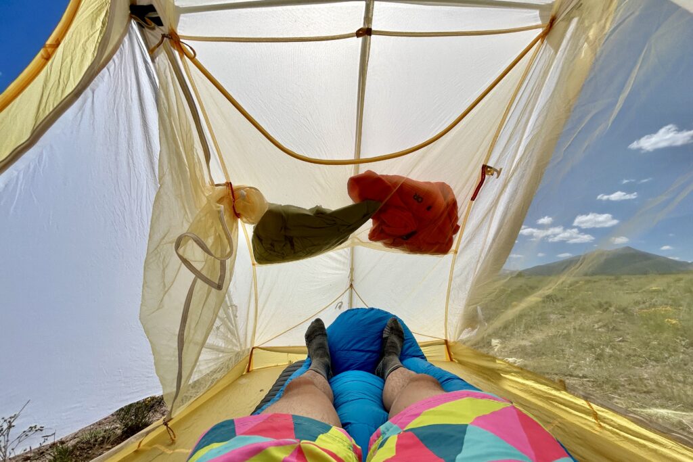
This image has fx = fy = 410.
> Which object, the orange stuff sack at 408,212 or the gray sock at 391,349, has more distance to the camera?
gray sock
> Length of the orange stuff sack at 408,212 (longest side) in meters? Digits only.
0.34
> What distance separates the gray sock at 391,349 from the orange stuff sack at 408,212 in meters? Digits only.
0.58
